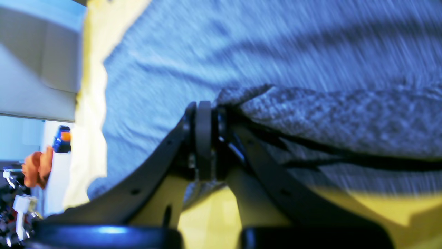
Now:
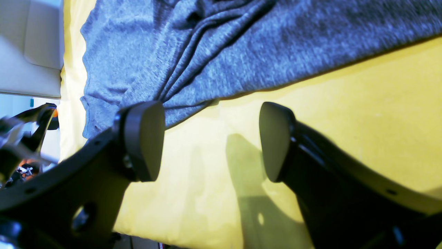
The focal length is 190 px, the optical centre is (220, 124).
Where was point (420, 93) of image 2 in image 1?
out of view
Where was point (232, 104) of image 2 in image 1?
hidden
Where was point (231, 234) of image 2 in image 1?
out of view
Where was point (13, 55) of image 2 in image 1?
[32, 79]
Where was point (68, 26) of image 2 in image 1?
[88, 53]
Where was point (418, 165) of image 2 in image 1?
out of view
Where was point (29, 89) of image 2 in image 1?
[45, 113]
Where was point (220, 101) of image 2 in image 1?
hidden
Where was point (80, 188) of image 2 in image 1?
on the gripper
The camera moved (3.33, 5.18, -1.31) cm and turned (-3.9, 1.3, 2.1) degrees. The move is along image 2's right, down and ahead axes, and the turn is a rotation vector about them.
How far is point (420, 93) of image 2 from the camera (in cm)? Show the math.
In image 1: out of view, so can't triangulate
Depth by eye: about 9.1 cm
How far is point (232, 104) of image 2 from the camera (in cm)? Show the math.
In image 1: hidden, so can't triangulate
Depth by eye: about 16.1 cm
